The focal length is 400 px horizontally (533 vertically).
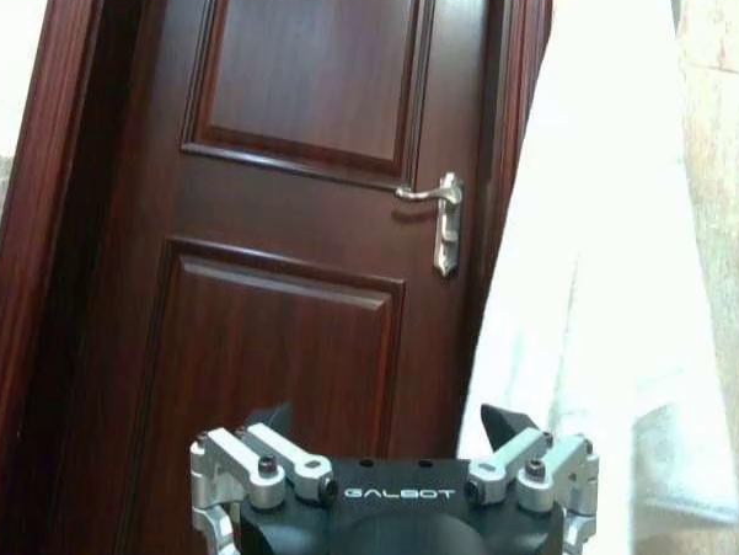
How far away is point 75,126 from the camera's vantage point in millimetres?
634

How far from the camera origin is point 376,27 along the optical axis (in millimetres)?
777

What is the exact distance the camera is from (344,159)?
74.3cm

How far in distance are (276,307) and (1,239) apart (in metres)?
0.41

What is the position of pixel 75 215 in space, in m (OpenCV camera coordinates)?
(-0.477, -0.075, 0.647)

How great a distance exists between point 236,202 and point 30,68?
35.8 centimetres

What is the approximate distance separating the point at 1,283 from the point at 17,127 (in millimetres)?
195

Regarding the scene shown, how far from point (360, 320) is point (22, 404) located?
1.701ft

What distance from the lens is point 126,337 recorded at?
0.69 m

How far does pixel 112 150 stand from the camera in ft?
2.34

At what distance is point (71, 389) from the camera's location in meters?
0.67

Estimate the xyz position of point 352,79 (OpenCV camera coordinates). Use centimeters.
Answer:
(-3.2, -28.1, 76.2)

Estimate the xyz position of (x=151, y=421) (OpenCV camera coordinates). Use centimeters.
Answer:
(-37.1, 18.4, 67.9)

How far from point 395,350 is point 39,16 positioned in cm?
72.9

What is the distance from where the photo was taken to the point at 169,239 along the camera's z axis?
0.71 metres

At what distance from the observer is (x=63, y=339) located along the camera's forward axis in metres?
0.64

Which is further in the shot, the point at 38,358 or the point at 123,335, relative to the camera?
the point at 123,335

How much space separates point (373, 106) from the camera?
29.81 inches

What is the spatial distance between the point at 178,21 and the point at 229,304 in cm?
42.3

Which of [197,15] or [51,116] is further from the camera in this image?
[197,15]

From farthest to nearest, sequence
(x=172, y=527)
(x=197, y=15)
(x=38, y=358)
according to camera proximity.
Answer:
1. (x=197, y=15)
2. (x=172, y=527)
3. (x=38, y=358)

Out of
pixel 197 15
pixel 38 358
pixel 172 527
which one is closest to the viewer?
pixel 38 358

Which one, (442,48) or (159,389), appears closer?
(159,389)
